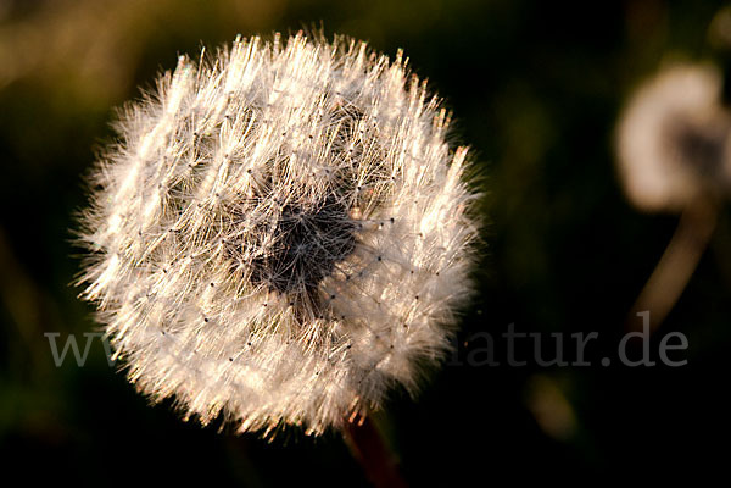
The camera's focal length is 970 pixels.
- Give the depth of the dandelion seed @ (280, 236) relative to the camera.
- 107 mm
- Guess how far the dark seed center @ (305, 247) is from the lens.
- 107 mm
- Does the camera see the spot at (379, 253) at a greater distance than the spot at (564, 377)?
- No
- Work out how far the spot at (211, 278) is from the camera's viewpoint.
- 108 mm
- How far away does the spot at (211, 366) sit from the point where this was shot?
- 107 mm
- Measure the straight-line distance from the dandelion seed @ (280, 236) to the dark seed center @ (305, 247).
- 3 mm
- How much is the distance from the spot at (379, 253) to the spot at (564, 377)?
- 59 mm
